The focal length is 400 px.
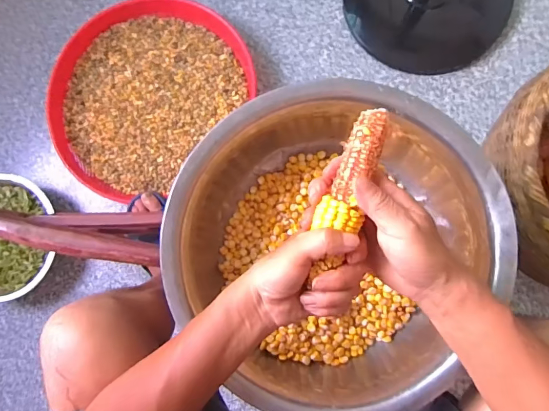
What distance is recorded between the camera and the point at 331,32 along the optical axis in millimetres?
957

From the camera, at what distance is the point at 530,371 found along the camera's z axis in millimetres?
325

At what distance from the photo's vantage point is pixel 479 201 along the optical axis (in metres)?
0.418

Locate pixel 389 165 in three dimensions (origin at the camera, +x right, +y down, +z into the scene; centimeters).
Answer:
(14.0, -4.8, 50.3)

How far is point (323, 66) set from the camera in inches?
37.25

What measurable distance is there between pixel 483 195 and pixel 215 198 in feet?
0.949

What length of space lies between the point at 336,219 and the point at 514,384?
199 mm

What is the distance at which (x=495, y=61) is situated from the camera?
92.1 cm

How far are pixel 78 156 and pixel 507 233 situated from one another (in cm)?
86.2

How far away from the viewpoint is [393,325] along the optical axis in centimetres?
47.7

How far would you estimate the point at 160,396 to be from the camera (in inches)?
12.82

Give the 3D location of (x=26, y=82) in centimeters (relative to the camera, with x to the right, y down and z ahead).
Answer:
(-62.1, -30.6, 99.3)

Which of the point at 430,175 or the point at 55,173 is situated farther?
the point at 55,173

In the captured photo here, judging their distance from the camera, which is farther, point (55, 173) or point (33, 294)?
point (55, 173)

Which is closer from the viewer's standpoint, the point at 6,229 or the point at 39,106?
the point at 6,229

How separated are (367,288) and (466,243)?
0.398 ft

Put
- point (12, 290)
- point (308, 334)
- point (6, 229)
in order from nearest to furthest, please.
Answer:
point (308, 334) < point (6, 229) < point (12, 290)

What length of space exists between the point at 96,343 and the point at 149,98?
688 millimetres

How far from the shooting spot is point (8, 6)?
1015mm

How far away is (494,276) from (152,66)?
0.834m

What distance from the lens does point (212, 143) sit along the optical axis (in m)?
0.412

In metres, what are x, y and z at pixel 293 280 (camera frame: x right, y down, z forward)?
(0.016, 0.066, 0.347)

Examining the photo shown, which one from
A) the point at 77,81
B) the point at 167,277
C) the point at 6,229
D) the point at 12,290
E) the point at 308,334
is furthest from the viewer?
the point at 77,81
